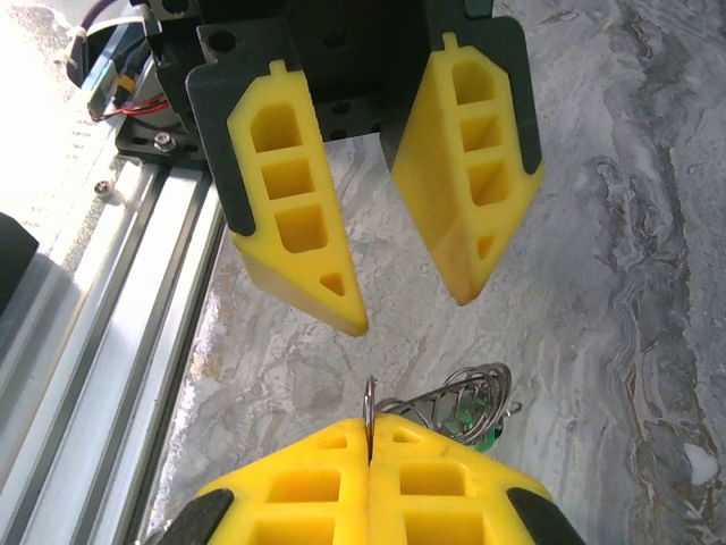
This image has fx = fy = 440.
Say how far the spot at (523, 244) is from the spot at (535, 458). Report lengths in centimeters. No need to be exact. 14 cm
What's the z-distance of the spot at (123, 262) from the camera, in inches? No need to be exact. 11 in
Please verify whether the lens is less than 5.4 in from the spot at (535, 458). no
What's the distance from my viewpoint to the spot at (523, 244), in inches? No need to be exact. 12 in
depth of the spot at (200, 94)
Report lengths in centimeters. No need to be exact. 10 cm
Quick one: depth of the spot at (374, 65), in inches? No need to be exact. 5 in
